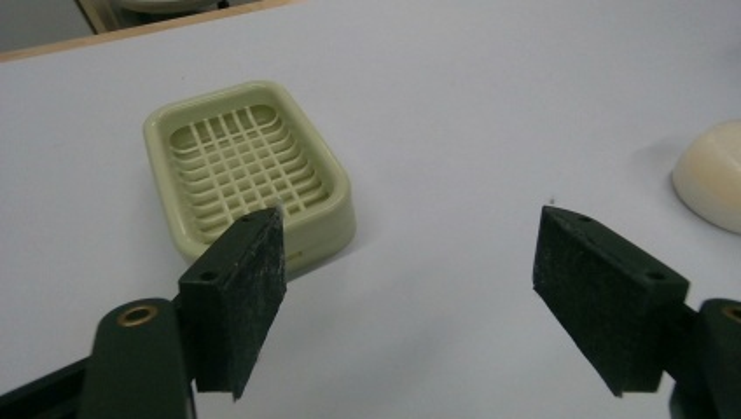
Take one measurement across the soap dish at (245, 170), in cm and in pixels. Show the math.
Physical size ≈ 8.3 cm
Edge pixels: (167, 209), (336, 159)
Size in the image = √((336 - 167)² + (209 - 159)²) = 176 px
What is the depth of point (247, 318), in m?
0.077
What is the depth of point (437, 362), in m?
0.162
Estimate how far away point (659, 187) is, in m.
0.229
